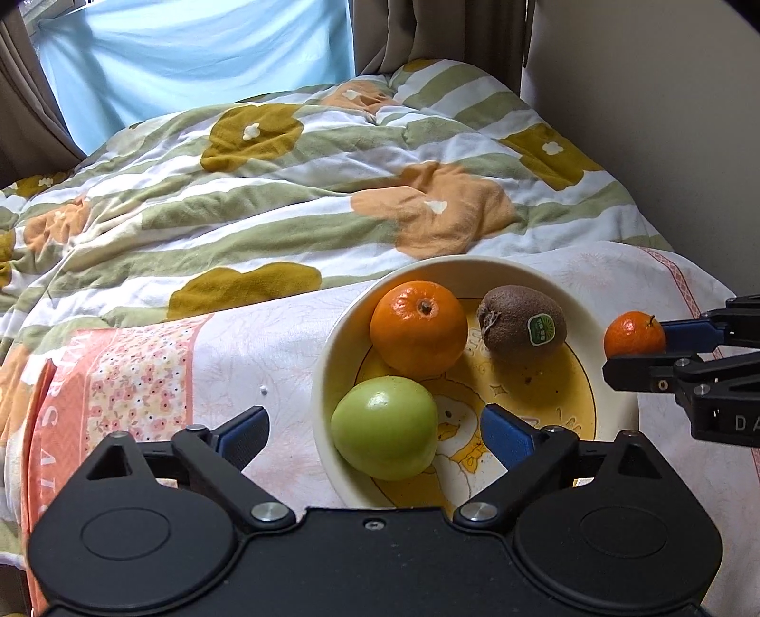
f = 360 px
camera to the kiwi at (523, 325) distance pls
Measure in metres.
0.192
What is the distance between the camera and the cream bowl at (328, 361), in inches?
7.8
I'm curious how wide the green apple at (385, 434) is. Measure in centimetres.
5.1
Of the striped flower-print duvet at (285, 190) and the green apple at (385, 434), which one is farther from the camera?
striped flower-print duvet
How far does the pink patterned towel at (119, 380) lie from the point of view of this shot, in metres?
0.227
